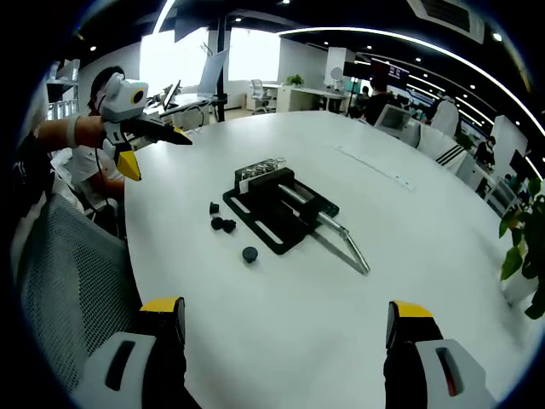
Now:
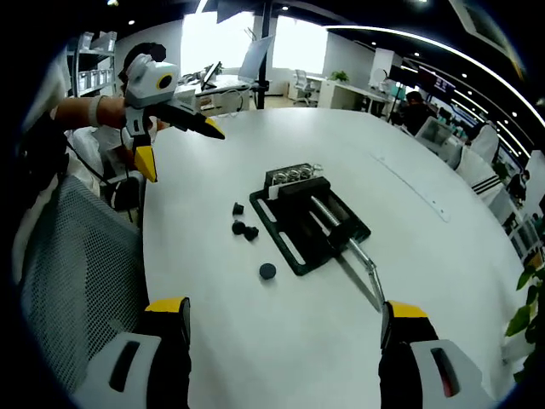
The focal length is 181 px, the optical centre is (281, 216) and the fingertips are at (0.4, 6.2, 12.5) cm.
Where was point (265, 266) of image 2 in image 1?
[246, 249]
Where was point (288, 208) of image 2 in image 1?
[259, 200]
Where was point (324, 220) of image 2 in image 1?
[292, 202]
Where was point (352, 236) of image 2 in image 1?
[321, 210]
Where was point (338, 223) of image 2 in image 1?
[305, 201]
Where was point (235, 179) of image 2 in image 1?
[206, 183]
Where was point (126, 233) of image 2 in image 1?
[112, 246]
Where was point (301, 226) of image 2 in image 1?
[274, 210]
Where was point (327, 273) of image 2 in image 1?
[305, 248]
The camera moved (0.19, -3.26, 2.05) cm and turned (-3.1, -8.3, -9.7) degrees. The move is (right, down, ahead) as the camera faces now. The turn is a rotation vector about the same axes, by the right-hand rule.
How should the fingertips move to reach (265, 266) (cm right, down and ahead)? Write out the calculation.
Same point in image 1: (246, 249)
Lens distortion: small
Corrected for the turn = (246, 249) rotated by (3.1, 8.3, 9.7) degrees = (269, 234)
Disparity in y = 234 − 266 = -32 px
Pixels from centre = 234 − 216 = 18 px
Depth = (focal length × move down − pixels from centre × move ahead) / disparity = (181 × (-3.26) − 18 × 2.05) / (-32) = (-590.06 − 36.9) / (-32) = -626.96 / (-32) = 19.6 cm
Right of the camera ≈ -1.8 cm
Down from the camera ≈ 5.6 cm
From the fingertips = (right, down, depth) − fingertips = (-1.8, 5.6, 19.6) − (0.4, 6.2, 12.5) = (-2.2, -0.6, 7.1) cm
Between the fingers? no
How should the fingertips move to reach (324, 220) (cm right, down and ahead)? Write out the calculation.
Same point in image 1: (292, 202)
Lens distortion: small
Corrected for the turn = (292, 202) rotated by (3.1, 8.3, 9.7) degrees = (322, 196)
Disparity in y = 196 − 220 = -24 px
Pixels from centre = 196 − 216 = -20 px
Depth = (focal length × move down − pixels from centre × move ahead) / disparity = (181 × (-3.26) − (-20) × 2.05) / (-24) = (-590.06 − (-41)) / (-24) = -549.06 / (-24) = 22.9 cm
Right of the camera = (x − centre x) × depth / focal length = (324 − 281) × 22.9 / 181 = 5.4 cm
Down from the camera = (y − centre y) × depth / focal length = (220 − 216) × 22.9 / 181 = 0.5 cm
From the fingertips = (right, down, depth) − fingertips = (5.4, 0.5, 22.9) − (0.4, 6.2, 12.5) = (5.0, -5.7, 10.4) cm
Between the fingers? no
